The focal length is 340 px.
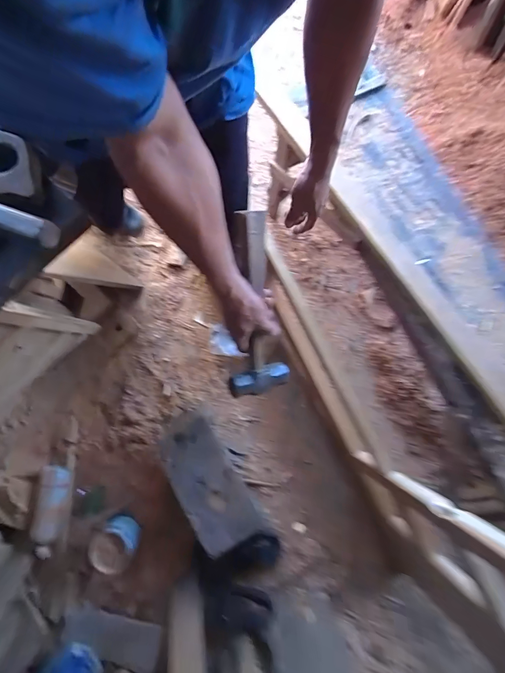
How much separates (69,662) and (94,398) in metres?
0.760

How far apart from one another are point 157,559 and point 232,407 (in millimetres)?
514

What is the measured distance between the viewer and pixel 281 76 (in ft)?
2.628

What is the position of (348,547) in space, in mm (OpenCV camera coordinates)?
(299, 658, 1132)

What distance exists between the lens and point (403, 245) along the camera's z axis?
31.65 inches

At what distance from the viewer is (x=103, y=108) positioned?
0.677 ft

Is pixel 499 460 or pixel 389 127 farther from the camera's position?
pixel 389 127

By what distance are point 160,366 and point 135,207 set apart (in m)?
0.580

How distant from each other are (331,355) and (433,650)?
92.0 cm

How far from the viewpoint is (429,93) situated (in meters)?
1.379

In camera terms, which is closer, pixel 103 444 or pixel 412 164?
pixel 412 164

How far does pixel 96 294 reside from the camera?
1.037 m

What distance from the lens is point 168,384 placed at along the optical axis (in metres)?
1.178

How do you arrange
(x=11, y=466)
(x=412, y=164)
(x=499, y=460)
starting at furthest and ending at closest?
(x=11, y=466), (x=412, y=164), (x=499, y=460)

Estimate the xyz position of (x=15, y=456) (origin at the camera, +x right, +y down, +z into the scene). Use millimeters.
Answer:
(-756, 380, 1091)

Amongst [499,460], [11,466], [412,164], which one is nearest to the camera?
[499,460]

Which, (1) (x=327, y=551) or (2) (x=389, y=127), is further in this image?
(1) (x=327, y=551)

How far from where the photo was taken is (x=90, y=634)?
1110mm

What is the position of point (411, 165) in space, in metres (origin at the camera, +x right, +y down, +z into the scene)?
(0.389, -0.422, 0.837)

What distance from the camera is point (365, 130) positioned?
847mm

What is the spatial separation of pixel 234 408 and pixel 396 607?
802 millimetres

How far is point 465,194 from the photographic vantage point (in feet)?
3.926

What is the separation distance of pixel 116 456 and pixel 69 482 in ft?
0.519
